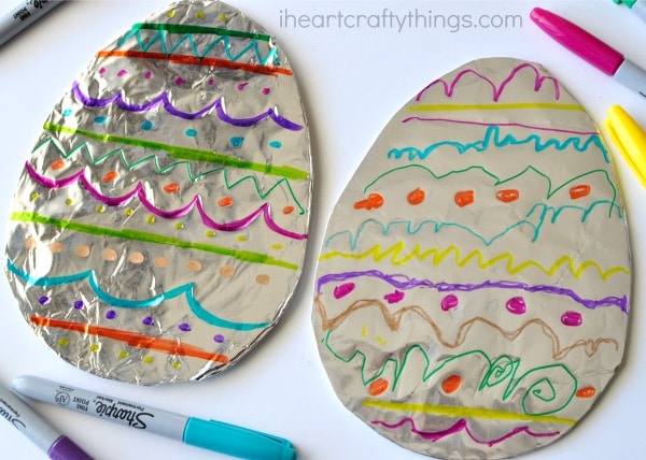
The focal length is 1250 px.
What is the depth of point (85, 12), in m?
0.663
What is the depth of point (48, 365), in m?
0.622
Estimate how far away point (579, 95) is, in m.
0.623
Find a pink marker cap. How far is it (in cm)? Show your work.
Position in the image: (578, 41)
Edges: (532, 11), (618, 67)
Apparent size = sqrt((618 - 532)**2 + (67 - 11)**2) = 103 px
Actual size ~ 5.1 cm
Distance = focal length * actual size / apparent size = 1250 * 5.1 / 103 = 61.9 cm
